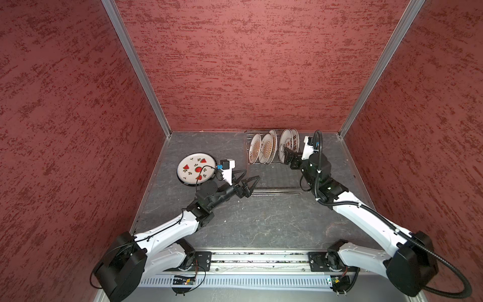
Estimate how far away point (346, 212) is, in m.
0.535
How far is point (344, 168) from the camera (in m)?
1.072
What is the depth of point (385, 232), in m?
0.446
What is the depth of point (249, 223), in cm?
85.9
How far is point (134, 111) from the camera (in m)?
0.916
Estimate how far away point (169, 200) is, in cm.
93.4
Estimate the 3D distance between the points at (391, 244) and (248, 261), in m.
0.533
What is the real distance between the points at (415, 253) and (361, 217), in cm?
12.0
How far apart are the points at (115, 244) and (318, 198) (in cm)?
56.2
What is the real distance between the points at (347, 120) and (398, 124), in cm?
36.7
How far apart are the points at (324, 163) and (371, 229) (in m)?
0.209
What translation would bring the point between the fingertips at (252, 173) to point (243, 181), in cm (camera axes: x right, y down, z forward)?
-3.3, 1.5, -9.4
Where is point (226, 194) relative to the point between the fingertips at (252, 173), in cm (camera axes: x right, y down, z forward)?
-9.6, 6.8, -7.3
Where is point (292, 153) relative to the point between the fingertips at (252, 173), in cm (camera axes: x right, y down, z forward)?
15.2, -8.3, -3.5
